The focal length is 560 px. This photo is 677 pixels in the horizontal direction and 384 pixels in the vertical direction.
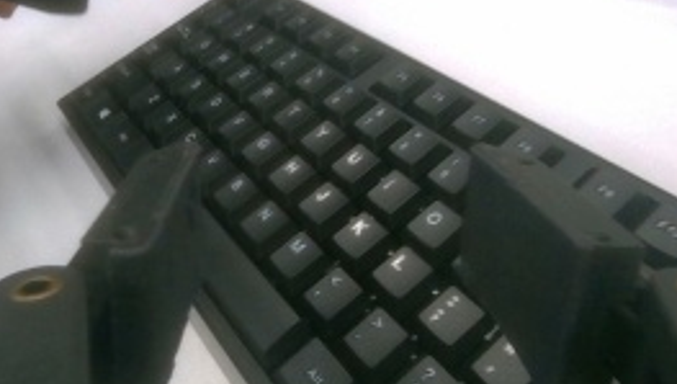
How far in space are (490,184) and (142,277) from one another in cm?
5.4

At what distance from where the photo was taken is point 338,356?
0.165m

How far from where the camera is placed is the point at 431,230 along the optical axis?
0.178 meters

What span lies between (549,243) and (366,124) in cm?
13.8

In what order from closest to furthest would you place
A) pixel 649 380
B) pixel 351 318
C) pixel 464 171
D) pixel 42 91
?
pixel 649 380
pixel 351 318
pixel 464 171
pixel 42 91

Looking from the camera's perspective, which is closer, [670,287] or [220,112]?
[670,287]

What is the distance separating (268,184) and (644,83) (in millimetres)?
153

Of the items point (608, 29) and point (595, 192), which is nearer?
point (595, 192)

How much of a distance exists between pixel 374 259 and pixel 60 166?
172mm

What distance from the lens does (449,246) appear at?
17.5 centimetres

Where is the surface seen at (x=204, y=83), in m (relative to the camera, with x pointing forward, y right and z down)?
(0.248, -0.061, -0.049)

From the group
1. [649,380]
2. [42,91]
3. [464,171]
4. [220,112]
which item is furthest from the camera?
[42,91]

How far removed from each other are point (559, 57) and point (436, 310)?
141 mm

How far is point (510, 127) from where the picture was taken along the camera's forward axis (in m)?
0.199

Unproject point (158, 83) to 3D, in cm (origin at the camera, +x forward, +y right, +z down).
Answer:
(26.1, -8.7, -5.2)

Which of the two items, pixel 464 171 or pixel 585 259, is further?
pixel 464 171

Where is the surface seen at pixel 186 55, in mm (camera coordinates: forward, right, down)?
(267, -75, -67)

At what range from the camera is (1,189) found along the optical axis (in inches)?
10.22

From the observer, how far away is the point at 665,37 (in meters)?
0.242

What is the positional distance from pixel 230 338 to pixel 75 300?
0.389ft

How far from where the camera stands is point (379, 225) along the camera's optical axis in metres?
0.183

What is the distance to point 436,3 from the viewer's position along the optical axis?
0.288 meters

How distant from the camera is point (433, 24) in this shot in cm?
27.7
